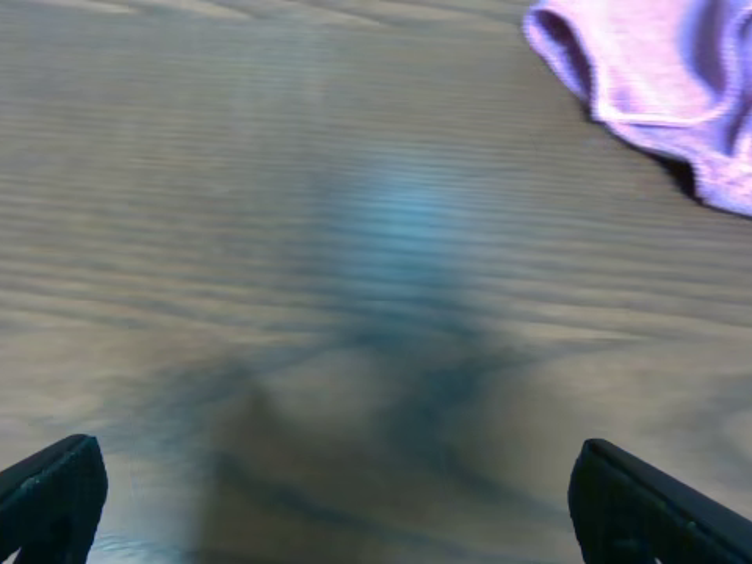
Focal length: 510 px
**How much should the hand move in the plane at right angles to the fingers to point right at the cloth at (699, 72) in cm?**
right 18.9 cm, up 5.5 cm

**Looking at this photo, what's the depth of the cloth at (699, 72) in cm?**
26.0 cm

